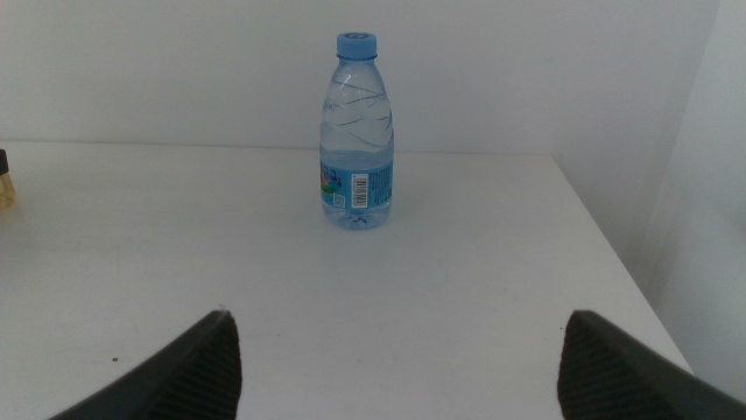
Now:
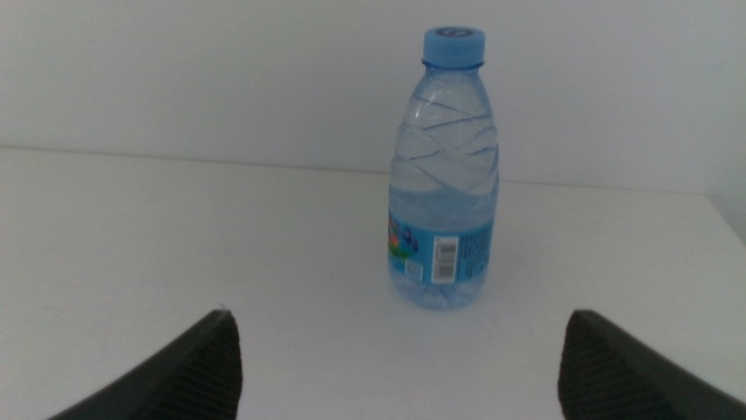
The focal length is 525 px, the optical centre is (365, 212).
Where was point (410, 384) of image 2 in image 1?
[339, 269]
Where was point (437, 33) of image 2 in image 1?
[345, 36]
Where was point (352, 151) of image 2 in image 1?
[290, 131]
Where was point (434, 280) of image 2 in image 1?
[353, 206]
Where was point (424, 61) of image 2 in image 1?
[338, 55]
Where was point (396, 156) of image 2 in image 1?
[323, 122]
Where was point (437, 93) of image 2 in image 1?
[348, 77]
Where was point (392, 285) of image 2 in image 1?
[325, 218]
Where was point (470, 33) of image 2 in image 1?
[366, 36]
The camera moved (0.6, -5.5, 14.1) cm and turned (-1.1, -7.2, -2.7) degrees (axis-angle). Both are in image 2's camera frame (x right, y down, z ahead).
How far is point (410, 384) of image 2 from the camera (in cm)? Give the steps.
Same point in image 1: (339, 269)
Lens distortion: small
Corrected for the turn = (339, 269) rotated by (1.1, 7.2, 2.7) degrees = (403, 259)
Parallax in y = 259 − 384 = -125 px
Pixels from centre = 259 − 212 = 47 px
Depth = (focal length × move down − pixels from centre × move ahead) / parallax = (525 × (-5.5) − 47 × 14.1) / (-125) = (-2887.5 − 662.7) / (-125) = -3550.2 / (-125) = 28.4 cm
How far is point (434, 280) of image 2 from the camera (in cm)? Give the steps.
Same point in image 1: (353, 206)
Lens distortion: small
Corrected for the turn = (353, 206) rotated by (1.1, 7.2, 2.7) degrees = (420, 197)
Parallax in y = 197 − 280 = -83 px
Pixels from centre = 197 − 212 = -15 px
Depth = (focal length × move down − pixels from centre × move ahead) / parallax = (525 × (-5.5) − (-15) × 14.1) / (-83) = (-2887.5 − (-211.5)) / (-83) = -2676 / (-83) = 32.2 cm
